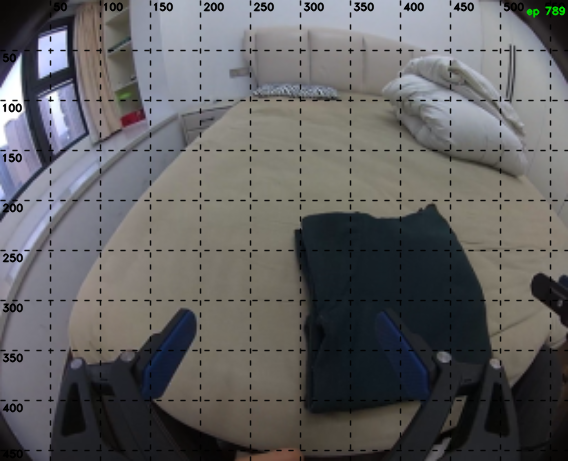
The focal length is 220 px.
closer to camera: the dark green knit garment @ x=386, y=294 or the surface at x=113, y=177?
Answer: the dark green knit garment @ x=386, y=294
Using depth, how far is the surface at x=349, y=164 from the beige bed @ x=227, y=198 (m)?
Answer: 0.283 m
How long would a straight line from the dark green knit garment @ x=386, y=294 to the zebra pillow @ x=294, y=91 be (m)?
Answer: 1.469 m
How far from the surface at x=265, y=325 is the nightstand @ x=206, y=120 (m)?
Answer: 1.800 m
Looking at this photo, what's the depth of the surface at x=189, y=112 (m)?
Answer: 1.439 m
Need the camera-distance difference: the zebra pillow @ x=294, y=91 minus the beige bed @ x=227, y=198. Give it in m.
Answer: 0.831 m
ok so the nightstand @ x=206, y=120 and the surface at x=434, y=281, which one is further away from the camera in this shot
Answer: the nightstand @ x=206, y=120
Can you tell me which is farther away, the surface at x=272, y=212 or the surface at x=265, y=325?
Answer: the surface at x=272, y=212
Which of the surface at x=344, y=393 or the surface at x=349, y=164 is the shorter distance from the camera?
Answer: the surface at x=344, y=393
